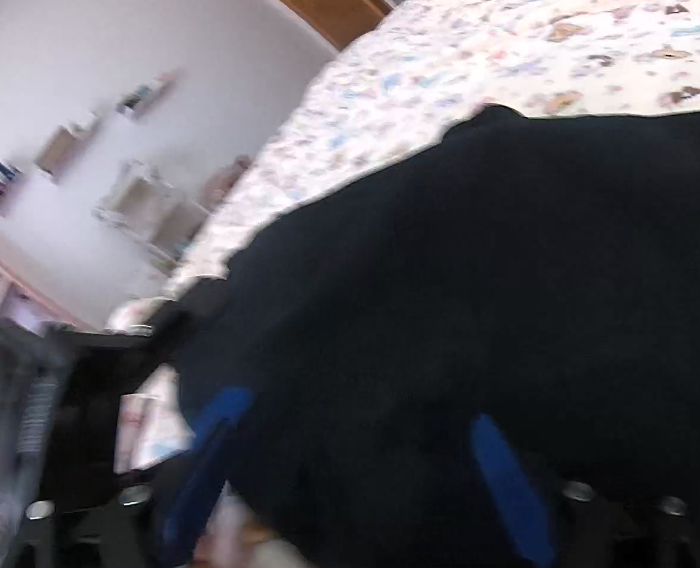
**which is nearer, the spot at pixel (213,189) or the spot at pixel (652,246)
Reply in plain English.**
I'd say the spot at pixel (652,246).

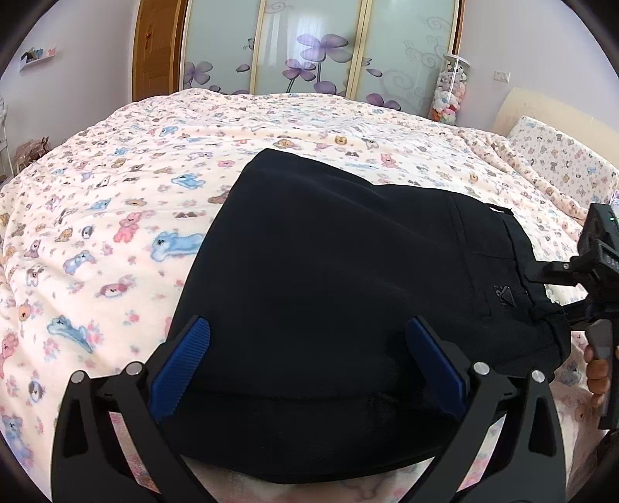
**which is nearer, the spot at pixel (135,223) or the spot at pixel (363,431)
Reply in plain English.**
I'd say the spot at pixel (363,431).

